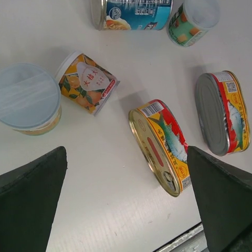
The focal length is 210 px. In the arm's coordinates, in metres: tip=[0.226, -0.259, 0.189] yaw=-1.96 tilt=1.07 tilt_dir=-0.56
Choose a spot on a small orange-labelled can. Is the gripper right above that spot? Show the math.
Small orange-labelled can: pixel (88, 83)
Spot straight below the gripper: (92, 156)
Gap right in the picture ≈ -0.017 m
Gap up in the picture ≈ 0.094 m
Picture right, in the arm's axes = (cos(yaw), sin(yaw)) = (cos(-1.96), sin(-1.96)) = (-0.379, -0.925)
Picture up, in the arm's axes = (-sin(yaw), cos(yaw)) = (0.925, -0.379)
Move = gap right * picture right + gap up * picture up = -0.017 * (-0.379, -0.925) + 0.094 * (0.925, -0.379) = (0.093, -0.020) m
Target = tip + move = (0.226, -0.259) + (0.093, -0.020) = (0.319, -0.279) m
Distance to move = sqrt(0.093^2 + (-0.020)^2) = 0.095 m
Lined up (within 0.02 m)? 0.095 >= 0.02, so no
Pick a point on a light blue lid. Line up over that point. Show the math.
Light blue lid: pixel (23, 99)
Spot straight below the gripper: (92, 156)
Gap right in the picture ≈ -0.087 m
Gap up in the picture ≈ 0.060 m
Picture right, in the arm's axes = (cos(yaw), sin(yaw)) = (cos(-1.96), sin(-1.96)) = (-0.379, -0.925)
Picture up, in the arm's axes = (-sin(yaw), cos(yaw)) = (0.925, -0.379)
Move = gap right * picture right + gap up * picture up = -0.087 * (-0.379, -0.925) + 0.060 * (0.925, -0.379) = (0.088, 0.058) m
Target = tip + move = (0.226, -0.259) + (0.088, 0.058) = (0.314, -0.201) m
Distance to move = sqrt(0.088^2 + 0.058^2) = 0.105 m
Lined up to begin with (within 0.02 m)? 0.105 >= 0.02, so no
